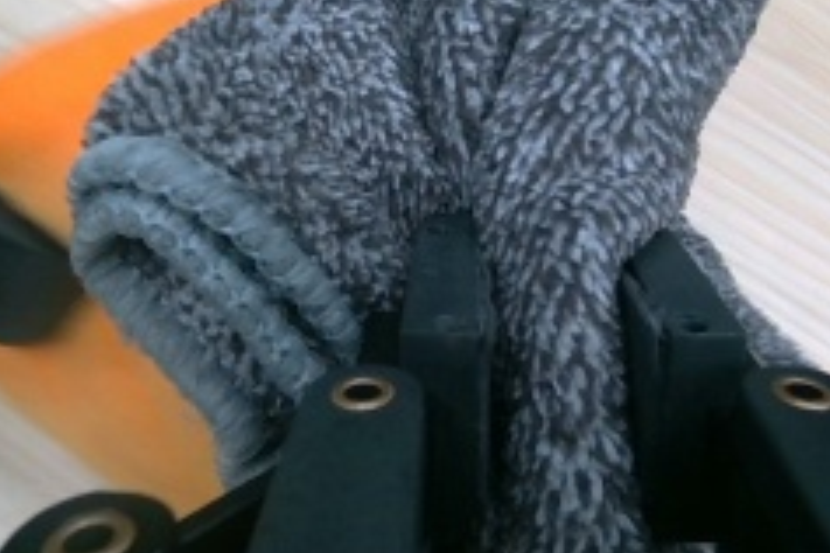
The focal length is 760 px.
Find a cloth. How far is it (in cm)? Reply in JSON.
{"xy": [502, 68], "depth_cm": 9.8}
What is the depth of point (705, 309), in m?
0.08
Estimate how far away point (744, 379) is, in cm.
7.2
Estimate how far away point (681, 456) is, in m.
0.07
